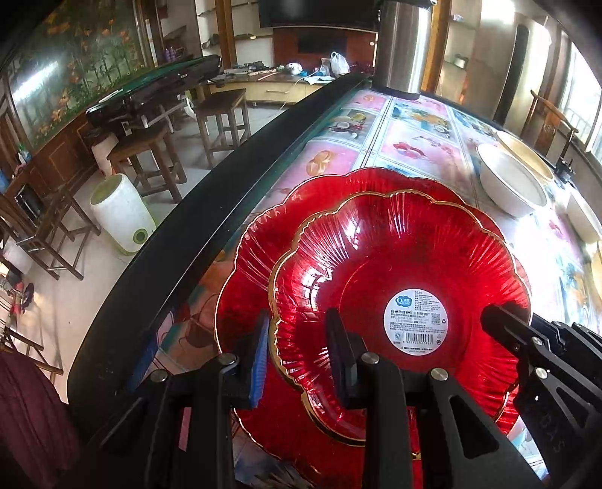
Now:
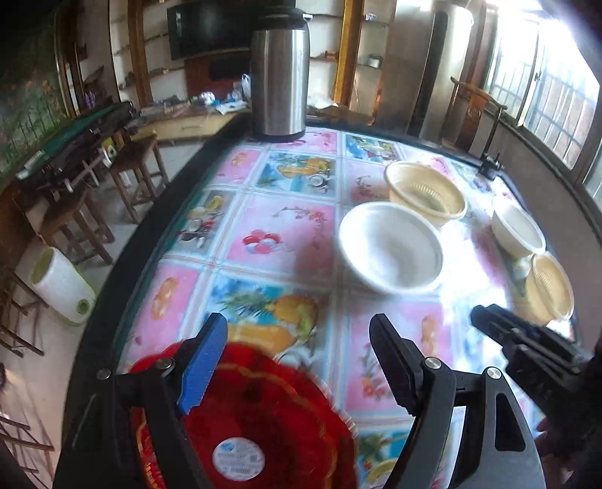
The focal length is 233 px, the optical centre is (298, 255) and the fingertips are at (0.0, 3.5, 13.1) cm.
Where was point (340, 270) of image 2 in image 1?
[473, 189]
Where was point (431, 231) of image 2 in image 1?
[539, 184]
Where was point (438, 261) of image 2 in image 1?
[544, 203]
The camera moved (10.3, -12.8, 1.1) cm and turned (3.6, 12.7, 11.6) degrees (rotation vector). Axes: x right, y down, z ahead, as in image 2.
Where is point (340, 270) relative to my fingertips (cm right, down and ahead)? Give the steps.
Same point in image 1: (473, 189)
Lens distortion: too large to triangulate
Depth ≈ 26.7 cm
Right of the camera = (x - centre x) * depth / focal length = (340 - 298) * 26.7 / 233 = 4.8 cm
Down from the camera = (y - centre y) * depth / focal length = (270 - 255) * 26.7 / 233 = 1.7 cm
Offset = (right, down, depth) - fingertips = (4.8, 1.7, 26.7) - (0.0, 3.5, 13.1) = (4.8, -1.8, 13.6) cm
Between the fingers? no
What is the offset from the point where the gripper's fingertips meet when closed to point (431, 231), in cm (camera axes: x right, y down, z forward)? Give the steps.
Same point in image 1: (539, 184)
Lens distortion: too large to triangulate
Depth ≈ 25.1 cm
Right of the camera ≈ 16.3 cm
Down from the camera ≈ -2.9 cm
Offset = (right, down, depth) - fingertips = (16.3, -2.9, 25.1) - (0.0, 3.5, 13.1) = (16.3, -6.4, 12.0) cm
Between the fingers? no
